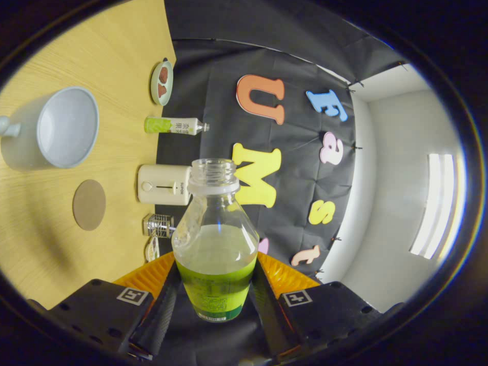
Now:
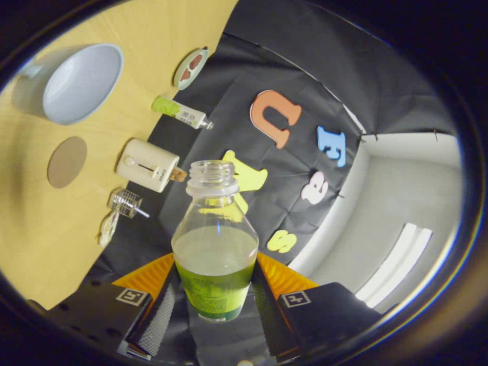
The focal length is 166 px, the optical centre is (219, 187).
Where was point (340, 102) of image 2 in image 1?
[312, 63]
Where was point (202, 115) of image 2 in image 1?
[194, 120]
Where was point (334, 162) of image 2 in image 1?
[337, 118]
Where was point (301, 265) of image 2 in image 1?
[350, 228]
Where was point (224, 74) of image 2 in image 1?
[197, 75]
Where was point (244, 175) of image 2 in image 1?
[259, 160]
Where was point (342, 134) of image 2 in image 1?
[330, 91]
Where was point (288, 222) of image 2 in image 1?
[320, 191]
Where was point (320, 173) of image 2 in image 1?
[329, 133]
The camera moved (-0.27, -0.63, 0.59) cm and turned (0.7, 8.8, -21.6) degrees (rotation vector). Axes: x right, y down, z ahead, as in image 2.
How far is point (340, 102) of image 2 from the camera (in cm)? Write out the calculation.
In image 1: (312, 63)
Lens distortion: too large to triangulate
Depth by eye ≈ 77.7 cm
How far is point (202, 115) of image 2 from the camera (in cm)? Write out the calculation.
In image 1: (194, 120)
Lens distortion: too large to triangulate
Depth by eye ≈ 44.8 cm
